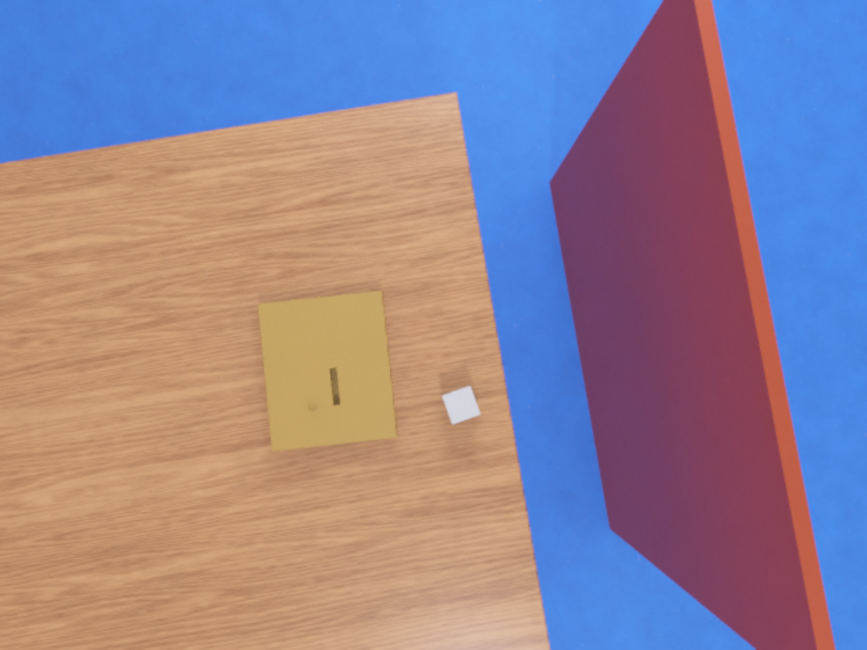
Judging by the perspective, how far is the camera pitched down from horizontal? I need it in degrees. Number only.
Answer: 86
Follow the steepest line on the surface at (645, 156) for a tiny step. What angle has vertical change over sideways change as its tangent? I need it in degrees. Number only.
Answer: 90
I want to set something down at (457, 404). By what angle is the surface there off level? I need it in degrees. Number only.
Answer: 0
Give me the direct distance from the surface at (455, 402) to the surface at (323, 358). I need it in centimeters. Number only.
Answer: 20.0
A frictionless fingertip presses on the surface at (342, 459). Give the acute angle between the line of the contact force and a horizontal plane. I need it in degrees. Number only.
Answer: 90
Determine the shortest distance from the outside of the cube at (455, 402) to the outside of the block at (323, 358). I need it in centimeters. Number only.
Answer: 7.0
